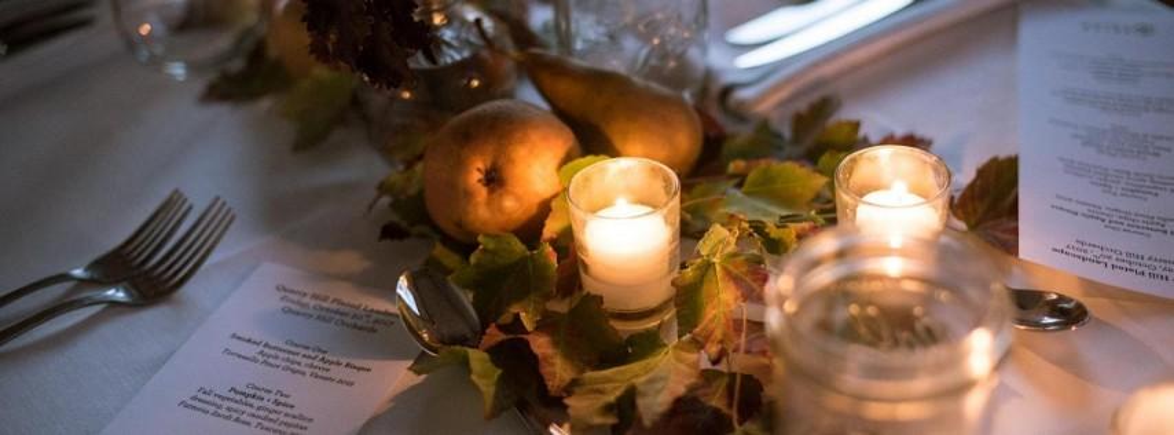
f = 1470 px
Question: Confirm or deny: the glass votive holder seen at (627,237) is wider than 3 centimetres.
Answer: Yes

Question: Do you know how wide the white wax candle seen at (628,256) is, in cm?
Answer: 3.8 centimetres

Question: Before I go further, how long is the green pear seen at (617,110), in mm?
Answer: 97 millimetres

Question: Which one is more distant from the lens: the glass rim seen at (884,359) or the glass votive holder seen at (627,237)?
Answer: The glass votive holder

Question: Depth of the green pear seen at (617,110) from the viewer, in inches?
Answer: 27.2 inches

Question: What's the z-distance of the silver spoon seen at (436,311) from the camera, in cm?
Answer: 63.2 centimetres

